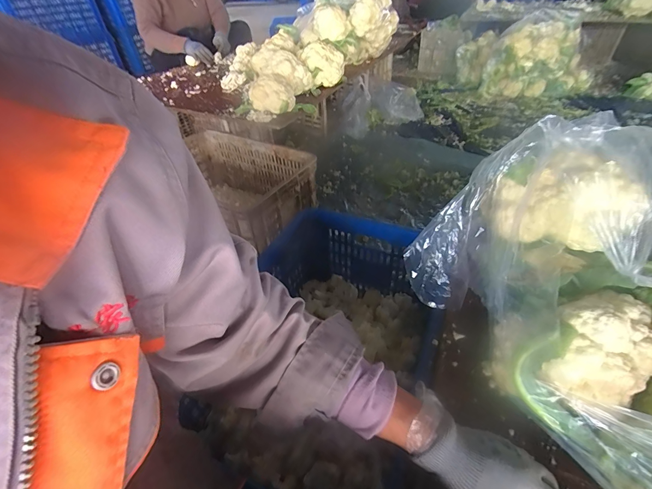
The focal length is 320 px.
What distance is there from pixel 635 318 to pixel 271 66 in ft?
4.052

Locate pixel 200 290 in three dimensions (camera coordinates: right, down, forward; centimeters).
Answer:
(-9.6, 3.5, 24.2)

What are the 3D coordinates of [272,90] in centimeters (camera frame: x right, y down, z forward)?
(-17.6, -51.1, 105.2)

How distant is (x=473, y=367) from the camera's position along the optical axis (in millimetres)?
431

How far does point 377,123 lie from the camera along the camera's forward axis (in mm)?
1844

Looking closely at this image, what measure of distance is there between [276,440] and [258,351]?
26.9 centimetres

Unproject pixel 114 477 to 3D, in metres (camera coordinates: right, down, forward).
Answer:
(-0.104, 0.115, 0.156)

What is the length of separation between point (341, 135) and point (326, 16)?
563 millimetres

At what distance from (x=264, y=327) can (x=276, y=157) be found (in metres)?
0.918

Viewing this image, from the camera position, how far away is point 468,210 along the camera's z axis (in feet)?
1.434

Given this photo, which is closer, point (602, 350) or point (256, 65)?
point (602, 350)

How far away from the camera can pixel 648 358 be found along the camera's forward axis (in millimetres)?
297

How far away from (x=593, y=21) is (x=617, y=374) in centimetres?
210.0

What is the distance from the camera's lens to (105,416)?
0.487ft

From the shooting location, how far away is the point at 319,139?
177.7cm

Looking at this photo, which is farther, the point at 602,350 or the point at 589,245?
the point at 589,245

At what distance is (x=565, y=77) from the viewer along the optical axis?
1.590 meters

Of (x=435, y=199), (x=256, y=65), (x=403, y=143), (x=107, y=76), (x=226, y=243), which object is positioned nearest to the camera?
(x=107, y=76)

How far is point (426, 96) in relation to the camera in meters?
2.196

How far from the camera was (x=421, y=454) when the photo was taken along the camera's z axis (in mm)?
293

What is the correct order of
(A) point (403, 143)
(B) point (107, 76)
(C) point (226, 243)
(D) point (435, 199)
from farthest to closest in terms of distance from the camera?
(A) point (403, 143) > (D) point (435, 199) > (C) point (226, 243) > (B) point (107, 76)

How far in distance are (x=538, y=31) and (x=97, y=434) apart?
2270mm
